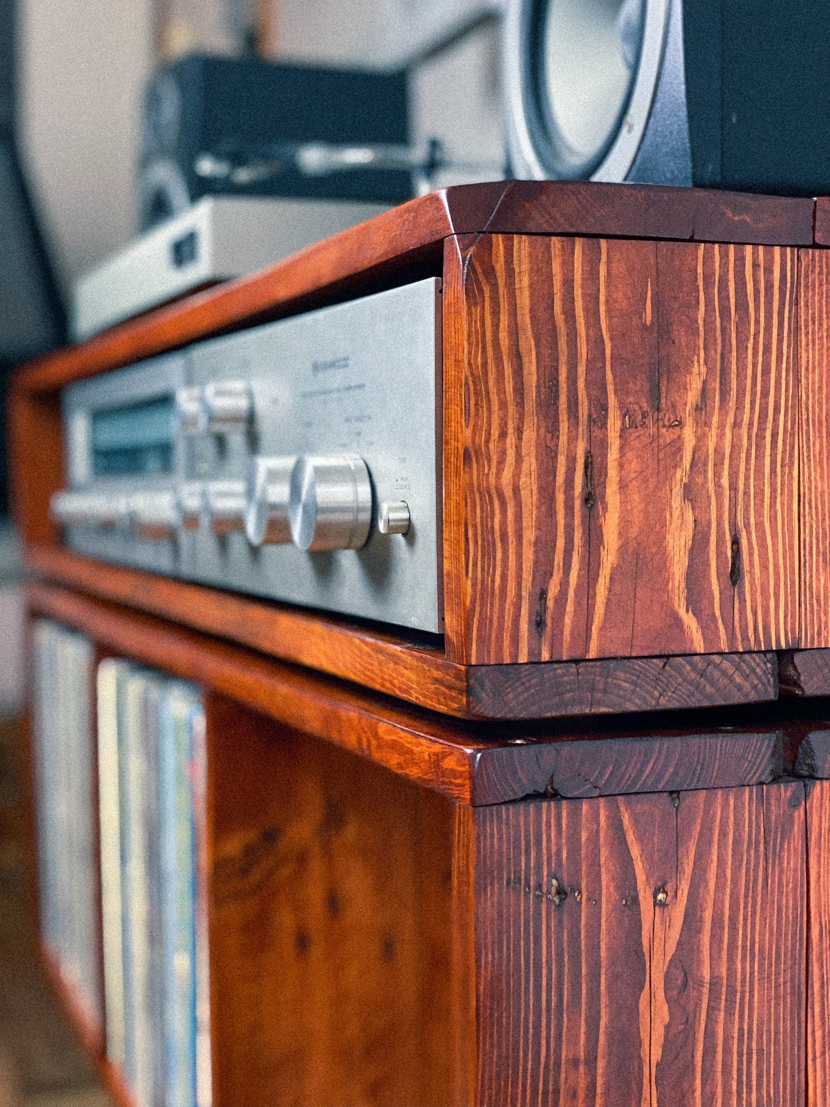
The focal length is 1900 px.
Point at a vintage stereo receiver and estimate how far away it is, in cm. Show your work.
Position in the image: (273, 462)
Opposite edges: (54, 495), (436, 445)
Apparent size = √((436 − 54)² + (495 − 445)²) = 385 px
Actual size ≈ 21.1 cm
Distance from the camera = focal length × actual size ÷ apparent size = 1900 × 21.1 ÷ 385 = 104.1 cm
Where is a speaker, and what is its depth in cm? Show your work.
Position in the image: (262, 132)
Opposite edges: (143, 141), (406, 121)
Apparent size = √((406 − 143)² + (141 − 121)²) = 264 px
Actual size ≈ 21.2 cm
Distance from the camera = focal length × actual size ÷ apparent size = 1900 × 21.2 ÷ 264 = 152.6 cm
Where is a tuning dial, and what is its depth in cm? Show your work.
Position in the image: (330, 502)
Opposite edges: (329, 549), (332, 457)
Apparent size = √((332 − 329)² + (549 − 457)²) = 92 px
Actual size ≈ 4.5 cm
Distance from the camera = focal length × actual size ÷ apparent size = 1900 × 4.5 ÷ 92 = 92.9 cm
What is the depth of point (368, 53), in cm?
198.6
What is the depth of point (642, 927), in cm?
85.4
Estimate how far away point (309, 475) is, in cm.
93.6
